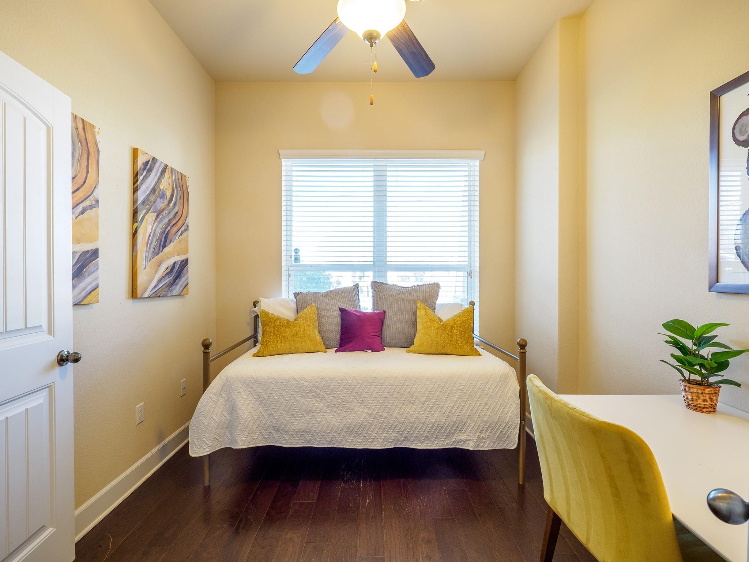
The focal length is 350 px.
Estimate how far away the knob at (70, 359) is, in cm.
147.4
